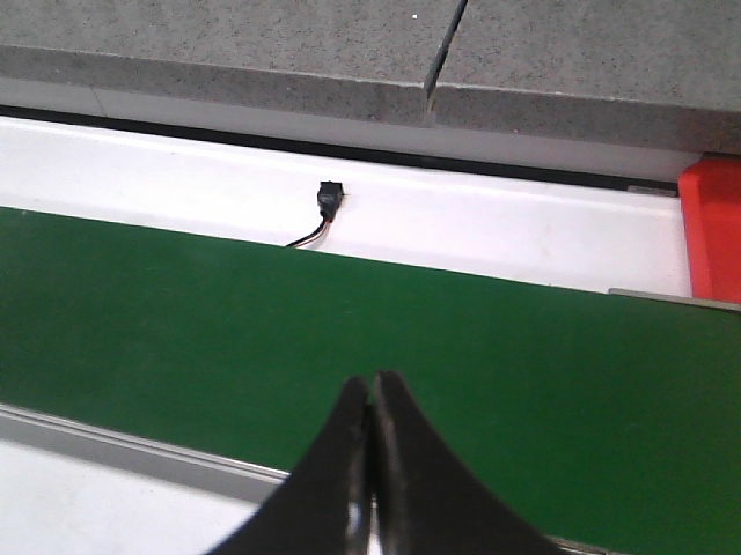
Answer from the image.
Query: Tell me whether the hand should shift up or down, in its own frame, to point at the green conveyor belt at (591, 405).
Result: down
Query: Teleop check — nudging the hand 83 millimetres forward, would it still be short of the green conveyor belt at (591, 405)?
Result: yes
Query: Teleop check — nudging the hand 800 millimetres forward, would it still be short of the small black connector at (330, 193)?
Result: no
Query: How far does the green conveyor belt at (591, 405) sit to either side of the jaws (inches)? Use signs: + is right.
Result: 4.5
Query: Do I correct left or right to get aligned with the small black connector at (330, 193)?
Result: left
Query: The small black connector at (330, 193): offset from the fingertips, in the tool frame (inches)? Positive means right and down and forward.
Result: [-1.5, 1.9, 15.6]
